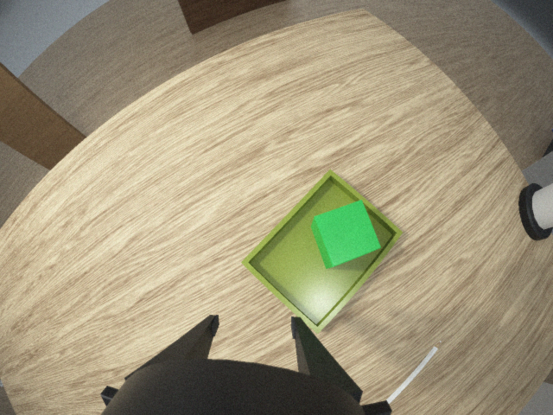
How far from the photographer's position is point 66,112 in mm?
1384

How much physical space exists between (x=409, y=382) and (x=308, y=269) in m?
0.188

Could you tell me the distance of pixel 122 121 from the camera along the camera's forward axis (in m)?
0.329

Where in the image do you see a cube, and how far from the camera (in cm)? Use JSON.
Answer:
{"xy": [344, 234], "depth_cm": 20.8}

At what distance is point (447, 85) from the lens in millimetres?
310

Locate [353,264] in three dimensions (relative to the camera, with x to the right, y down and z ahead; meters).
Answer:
(0.081, 0.059, 0.245)

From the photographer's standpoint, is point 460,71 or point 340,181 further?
point 460,71

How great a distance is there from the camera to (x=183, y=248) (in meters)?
0.265

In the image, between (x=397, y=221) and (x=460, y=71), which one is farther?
(x=460, y=71)

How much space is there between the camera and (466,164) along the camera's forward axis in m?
0.269

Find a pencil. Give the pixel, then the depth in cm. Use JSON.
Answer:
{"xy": [414, 373], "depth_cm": 20.0}

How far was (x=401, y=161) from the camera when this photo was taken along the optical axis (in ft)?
0.907

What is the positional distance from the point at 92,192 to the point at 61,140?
4.388 ft

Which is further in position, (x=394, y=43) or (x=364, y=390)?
(x=394, y=43)

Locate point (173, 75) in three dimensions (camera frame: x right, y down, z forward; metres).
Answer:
(-0.664, -0.848, 1.331)

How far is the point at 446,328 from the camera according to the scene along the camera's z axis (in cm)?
21.6

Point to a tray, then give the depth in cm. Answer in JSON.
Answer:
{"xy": [303, 258], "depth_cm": 25.1}

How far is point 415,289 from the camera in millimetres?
234

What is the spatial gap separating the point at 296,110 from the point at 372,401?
0.370m

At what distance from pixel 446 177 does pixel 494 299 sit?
0.179 m
